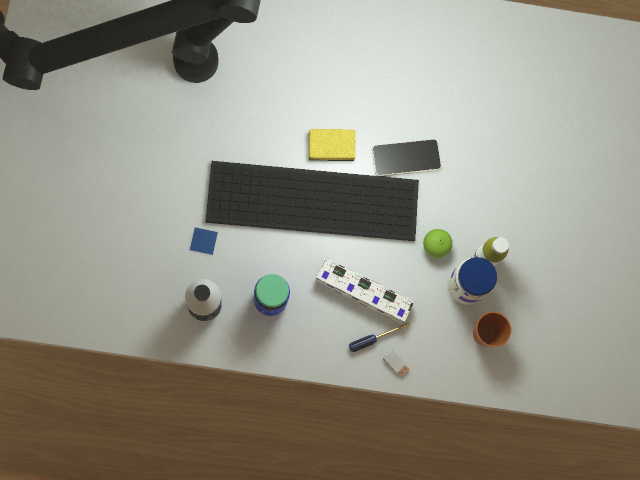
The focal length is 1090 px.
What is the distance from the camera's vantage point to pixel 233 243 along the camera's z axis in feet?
7.343

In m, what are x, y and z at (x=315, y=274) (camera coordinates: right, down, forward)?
(-0.009, 0.071, 2.238)

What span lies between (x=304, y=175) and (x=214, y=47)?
13.00 inches

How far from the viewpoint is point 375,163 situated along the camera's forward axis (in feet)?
7.502

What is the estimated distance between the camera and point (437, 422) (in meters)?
2.862

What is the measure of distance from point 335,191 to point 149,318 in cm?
46.0

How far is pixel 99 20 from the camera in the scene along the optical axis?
2315mm

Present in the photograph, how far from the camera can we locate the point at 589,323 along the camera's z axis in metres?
2.259

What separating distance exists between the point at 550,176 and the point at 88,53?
0.989 m

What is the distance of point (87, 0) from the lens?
7.617 ft

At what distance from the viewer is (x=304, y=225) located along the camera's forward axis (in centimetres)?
224.0

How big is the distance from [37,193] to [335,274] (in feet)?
2.072

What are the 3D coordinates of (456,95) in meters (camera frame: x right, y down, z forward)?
(0.293, -0.310, 2.339)

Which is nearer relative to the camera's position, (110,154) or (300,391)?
(110,154)

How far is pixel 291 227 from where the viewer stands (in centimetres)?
224.0

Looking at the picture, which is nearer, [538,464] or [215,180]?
[215,180]
